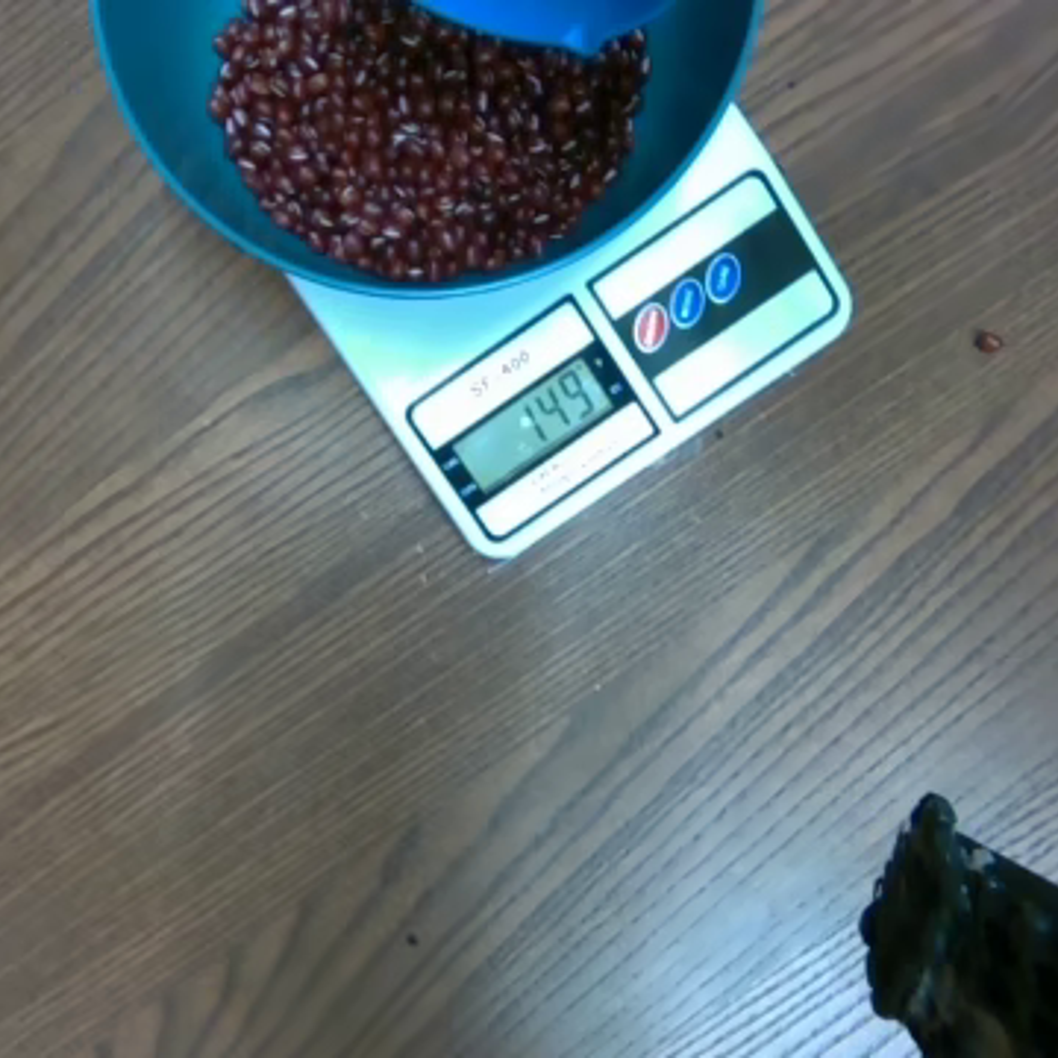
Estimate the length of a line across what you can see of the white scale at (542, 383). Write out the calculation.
Real span: about 15.2 cm
Edge pixels: (392, 425), (778, 171)
Apparent span = sqrt((778 - 392)^2 + (425 - 171)^2) = 462 px
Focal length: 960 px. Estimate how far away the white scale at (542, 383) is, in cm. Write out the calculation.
Distance from the camera = focal length * real span / apparent span = 960 * 15.2 / 462 = 31.6 cm
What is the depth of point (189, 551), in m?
0.345
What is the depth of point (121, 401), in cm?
34.4
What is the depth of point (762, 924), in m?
0.344
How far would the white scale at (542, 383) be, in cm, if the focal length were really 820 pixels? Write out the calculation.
Distance from the camera = focal length * real span / apparent span = 820 * 15.2 / 462 = 27.0 cm
